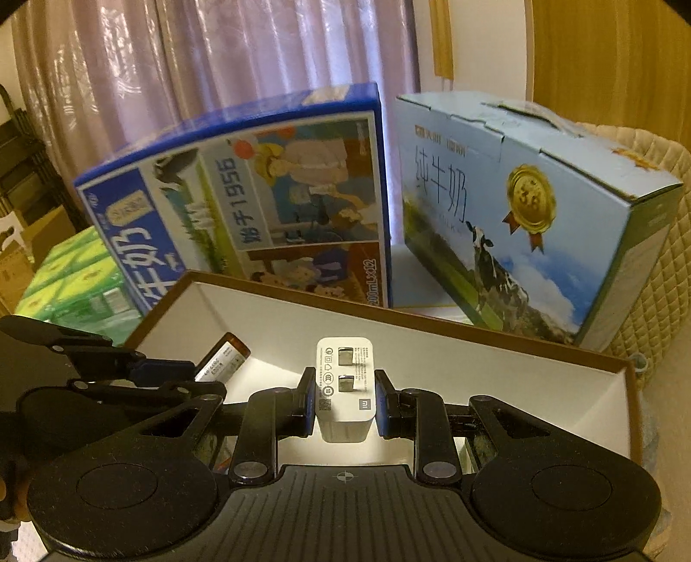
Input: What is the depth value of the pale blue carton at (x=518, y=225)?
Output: 203 mm
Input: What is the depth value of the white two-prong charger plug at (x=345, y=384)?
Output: 126 mm
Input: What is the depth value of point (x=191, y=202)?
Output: 225 mm
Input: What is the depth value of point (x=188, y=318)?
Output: 261 mm
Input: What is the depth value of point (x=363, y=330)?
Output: 214 mm
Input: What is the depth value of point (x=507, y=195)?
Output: 202 mm
